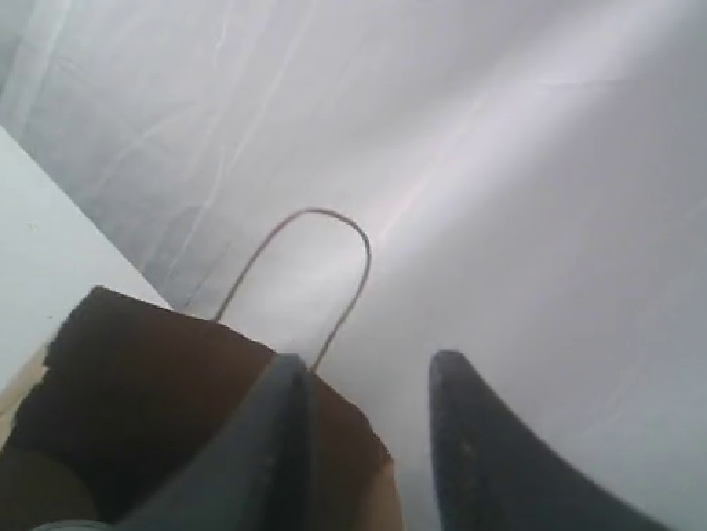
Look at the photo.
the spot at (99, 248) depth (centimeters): 82.4
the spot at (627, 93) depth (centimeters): 60.4
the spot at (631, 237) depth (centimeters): 63.0
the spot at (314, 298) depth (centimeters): 82.1
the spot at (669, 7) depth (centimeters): 57.2
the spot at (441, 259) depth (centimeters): 72.6
